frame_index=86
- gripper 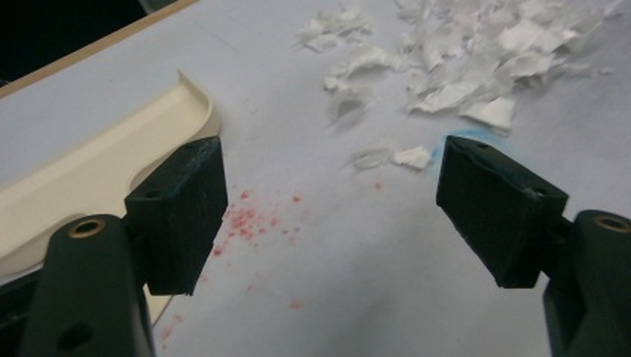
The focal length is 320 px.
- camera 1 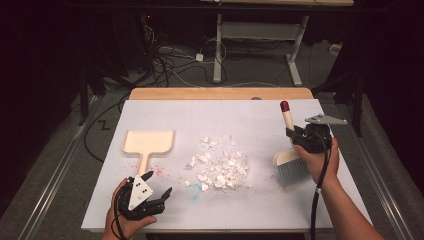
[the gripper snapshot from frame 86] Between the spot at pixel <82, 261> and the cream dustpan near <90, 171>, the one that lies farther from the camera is the cream dustpan near <90, 171>.
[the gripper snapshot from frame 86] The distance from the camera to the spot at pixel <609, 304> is 5.3 centimetres.
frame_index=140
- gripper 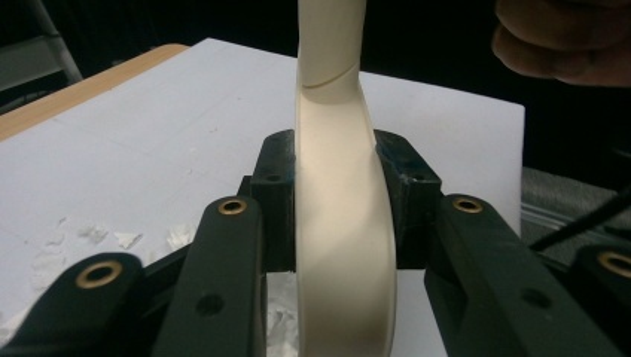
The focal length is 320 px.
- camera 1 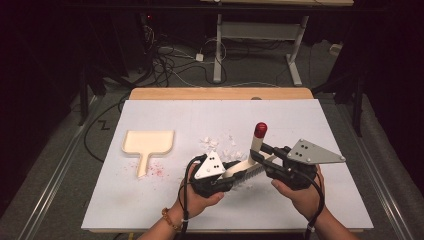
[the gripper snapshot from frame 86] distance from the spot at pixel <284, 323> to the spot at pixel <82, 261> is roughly 9.8 centimetres
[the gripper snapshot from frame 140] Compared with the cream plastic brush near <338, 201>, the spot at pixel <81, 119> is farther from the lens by 28.4 centimetres.
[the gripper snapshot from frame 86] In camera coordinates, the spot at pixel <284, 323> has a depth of 14.1 centimetres.
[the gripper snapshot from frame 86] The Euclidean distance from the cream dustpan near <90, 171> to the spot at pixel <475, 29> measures 30.6 centimetres.
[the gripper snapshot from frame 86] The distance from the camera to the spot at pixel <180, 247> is 7.7 centimetres.
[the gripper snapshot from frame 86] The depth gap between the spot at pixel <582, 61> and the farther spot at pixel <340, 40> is 7.4 centimetres.
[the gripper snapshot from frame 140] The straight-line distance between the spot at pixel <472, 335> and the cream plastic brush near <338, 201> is 4.3 centimetres.
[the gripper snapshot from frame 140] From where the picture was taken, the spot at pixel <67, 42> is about 143.3 centimetres away.
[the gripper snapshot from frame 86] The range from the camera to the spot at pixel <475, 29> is 24.6 centimetres.
